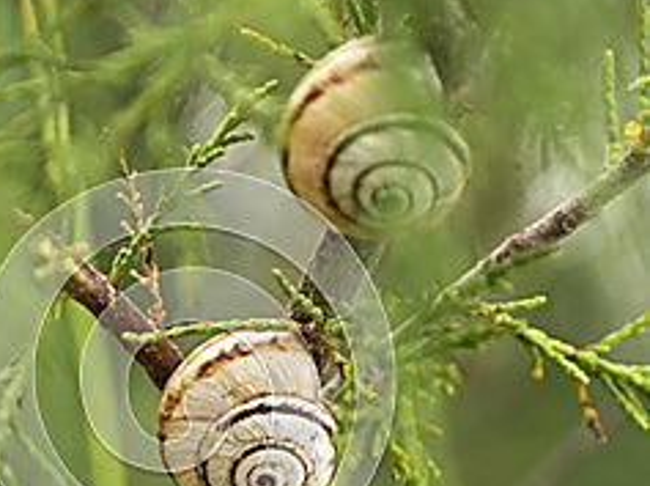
The real-world width of the snail shell at pixel 371,141 is close to 1.6 centimeters.
Measured from the camera, the snail shell at pixel 371,141 is 24.1 centimeters away.
